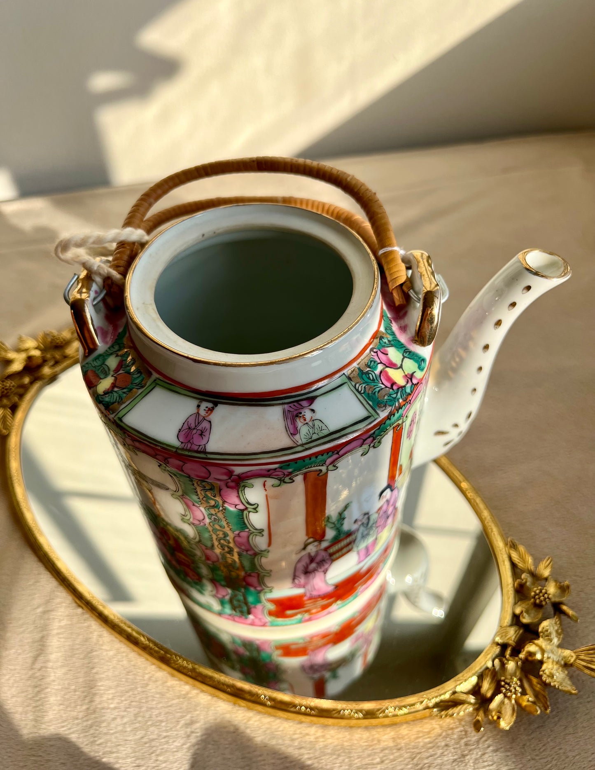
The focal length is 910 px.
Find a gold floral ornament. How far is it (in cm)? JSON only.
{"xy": [537, 587], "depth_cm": 37.2}
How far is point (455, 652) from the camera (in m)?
0.36
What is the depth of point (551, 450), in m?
0.45
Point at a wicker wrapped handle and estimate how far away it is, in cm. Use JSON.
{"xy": [282, 169], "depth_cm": 32.3}
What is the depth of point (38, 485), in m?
0.44
